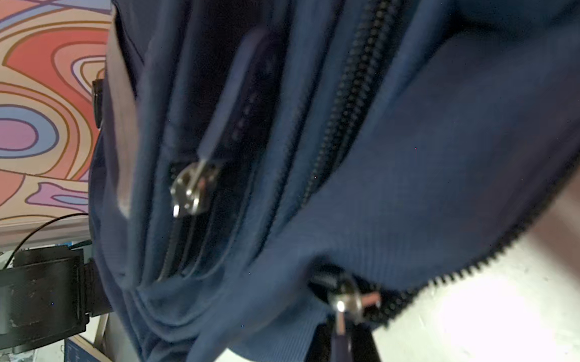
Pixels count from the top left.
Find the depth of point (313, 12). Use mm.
60

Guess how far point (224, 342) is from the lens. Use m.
0.108

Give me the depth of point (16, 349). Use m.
0.376

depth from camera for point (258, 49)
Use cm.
6.2

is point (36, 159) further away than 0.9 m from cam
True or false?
false

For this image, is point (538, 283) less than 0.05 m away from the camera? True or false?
false

